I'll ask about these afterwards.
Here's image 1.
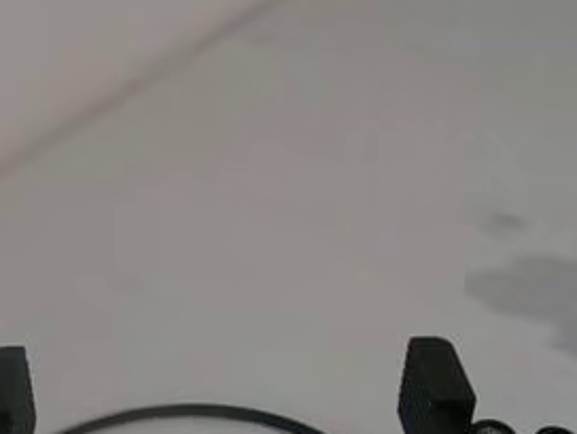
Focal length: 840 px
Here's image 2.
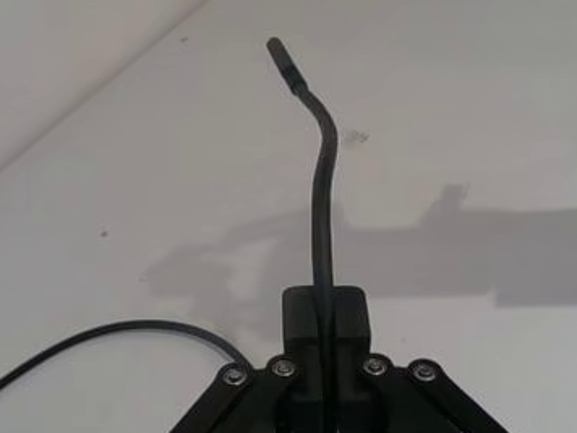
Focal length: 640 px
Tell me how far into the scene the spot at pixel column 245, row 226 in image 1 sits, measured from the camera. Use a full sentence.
The spot at pixel column 245, row 226 in image 1 lies at roughly 0.455 meters from the camera.
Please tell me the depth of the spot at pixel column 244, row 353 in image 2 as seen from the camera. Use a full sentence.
The depth of the spot at pixel column 244, row 353 in image 2 is 0.331 meters.
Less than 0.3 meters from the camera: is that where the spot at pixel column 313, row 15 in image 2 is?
No
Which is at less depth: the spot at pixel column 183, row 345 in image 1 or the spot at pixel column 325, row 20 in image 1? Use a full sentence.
Of the spot at pixel column 325, row 20 in image 1 and the spot at pixel column 183, row 345 in image 1, the one nearer the lens is the spot at pixel column 183, row 345 in image 1.
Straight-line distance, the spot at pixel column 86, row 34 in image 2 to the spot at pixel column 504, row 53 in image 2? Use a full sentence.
A string stretched from the spot at pixel column 86, row 34 in image 2 to the spot at pixel column 504, row 53 in image 2 would measure 0.390 meters.
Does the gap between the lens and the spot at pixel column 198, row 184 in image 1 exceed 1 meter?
No
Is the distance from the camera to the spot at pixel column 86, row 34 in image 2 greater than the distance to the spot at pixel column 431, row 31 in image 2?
Yes
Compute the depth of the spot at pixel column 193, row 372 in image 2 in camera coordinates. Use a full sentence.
The spot at pixel column 193, row 372 in image 2 appears at a camera distance of 0.331 meters.
